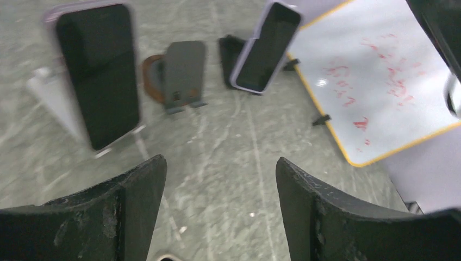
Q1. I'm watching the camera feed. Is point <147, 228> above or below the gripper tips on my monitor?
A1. below

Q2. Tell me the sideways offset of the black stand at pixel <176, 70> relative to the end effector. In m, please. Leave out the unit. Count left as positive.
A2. 0.068

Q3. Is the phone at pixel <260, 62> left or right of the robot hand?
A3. right

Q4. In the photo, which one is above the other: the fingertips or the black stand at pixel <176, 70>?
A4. the black stand at pixel <176, 70>

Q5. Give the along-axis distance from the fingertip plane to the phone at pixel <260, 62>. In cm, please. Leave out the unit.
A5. 26.5

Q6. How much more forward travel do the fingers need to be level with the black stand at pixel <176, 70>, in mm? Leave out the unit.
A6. 186

